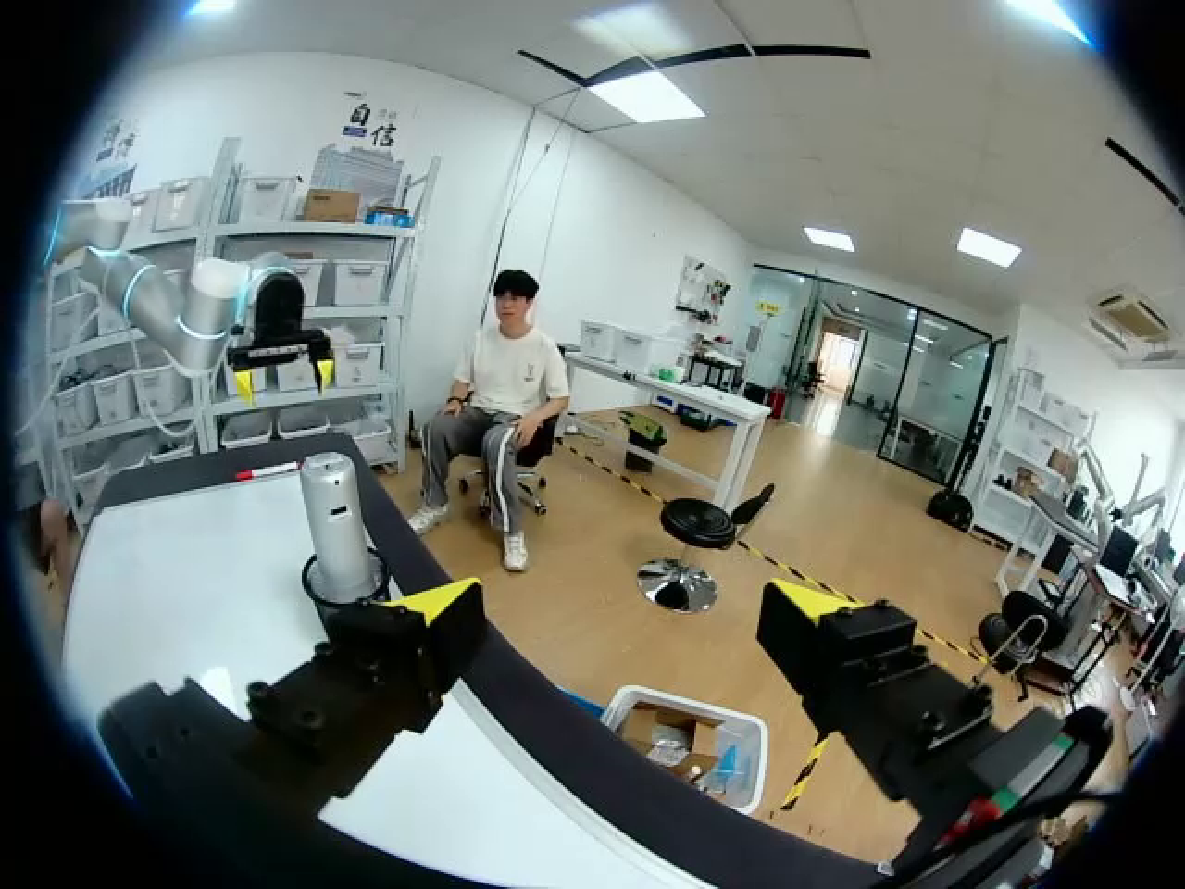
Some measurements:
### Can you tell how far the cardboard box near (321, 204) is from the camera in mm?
1173

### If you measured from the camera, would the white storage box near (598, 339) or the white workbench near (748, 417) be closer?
white workbench

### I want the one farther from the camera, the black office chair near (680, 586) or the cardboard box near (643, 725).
black office chair

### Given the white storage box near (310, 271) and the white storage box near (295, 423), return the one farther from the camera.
white storage box near (295, 423)

